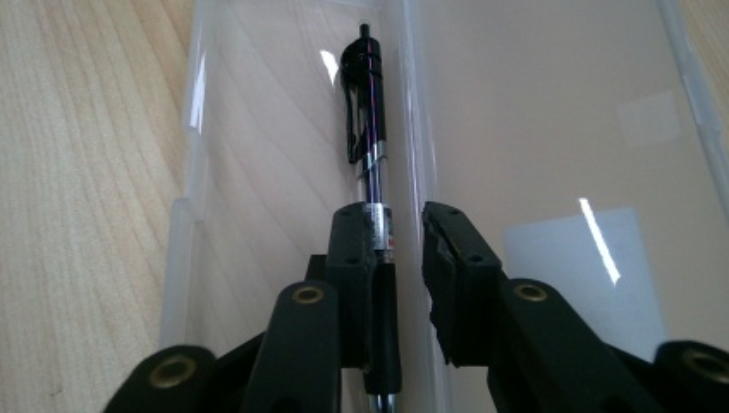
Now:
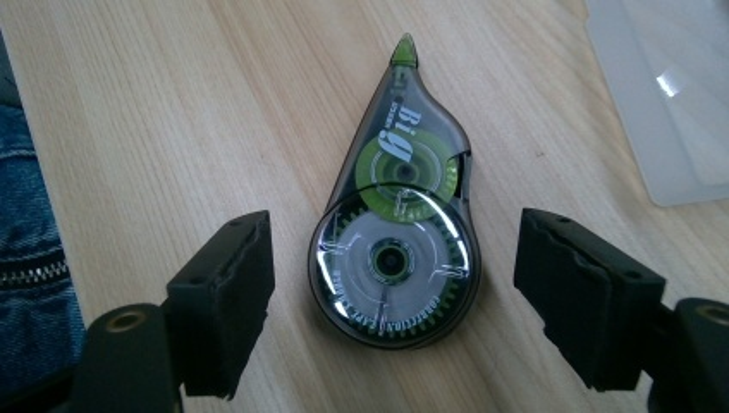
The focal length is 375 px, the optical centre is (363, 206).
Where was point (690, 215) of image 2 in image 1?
out of view
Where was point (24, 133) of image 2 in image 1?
out of view
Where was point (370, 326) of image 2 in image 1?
out of view
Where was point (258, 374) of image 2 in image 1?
out of view
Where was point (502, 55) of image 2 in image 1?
[72, 239]
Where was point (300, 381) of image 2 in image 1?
out of view
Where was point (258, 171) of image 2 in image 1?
out of view
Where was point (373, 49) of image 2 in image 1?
out of view
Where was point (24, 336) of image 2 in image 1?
out of view
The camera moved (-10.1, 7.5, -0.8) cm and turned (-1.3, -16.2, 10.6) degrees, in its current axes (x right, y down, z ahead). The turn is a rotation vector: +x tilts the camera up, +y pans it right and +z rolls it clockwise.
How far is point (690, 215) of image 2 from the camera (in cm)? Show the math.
Same point in image 1: out of view, so can't triangulate
Depth by eye ≈ 11.7 cm
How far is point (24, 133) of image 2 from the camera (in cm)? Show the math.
Same point in image 1: out of view, so can't triangulate
Depth by eye ≈ 15.8 cm
